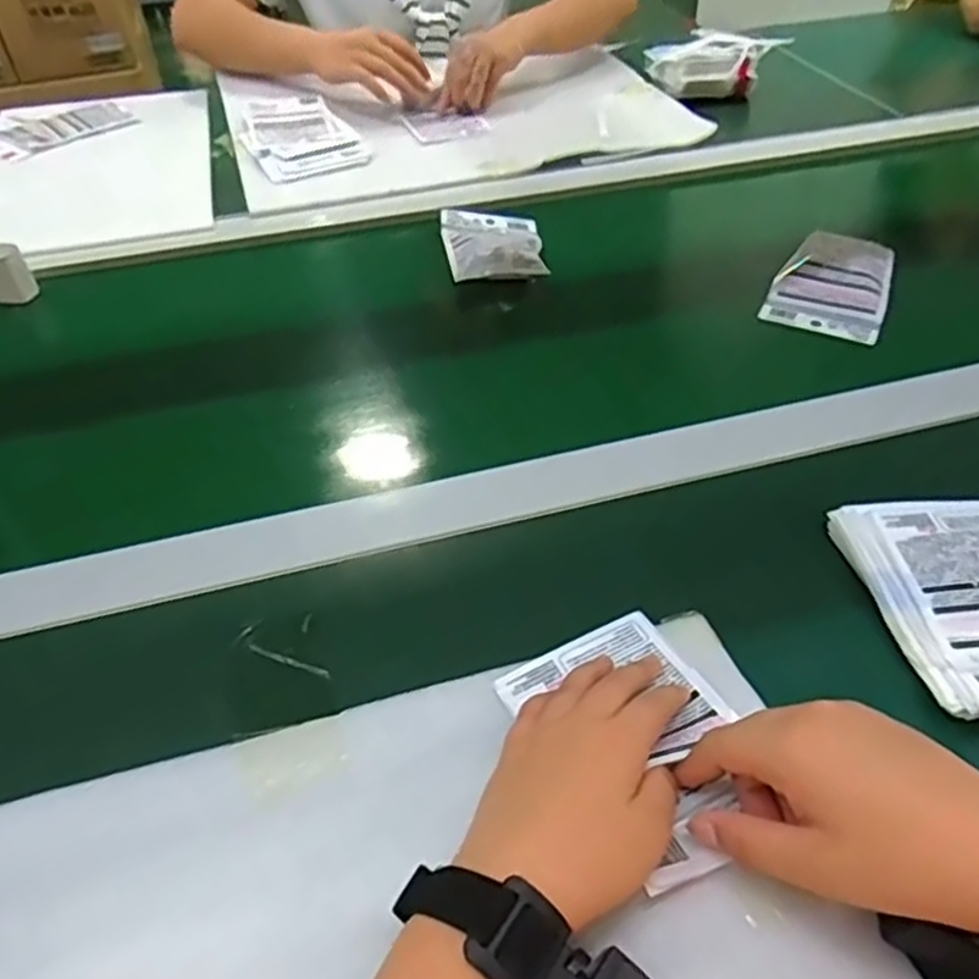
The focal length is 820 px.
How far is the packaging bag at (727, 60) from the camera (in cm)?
109.2
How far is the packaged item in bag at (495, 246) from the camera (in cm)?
80.1
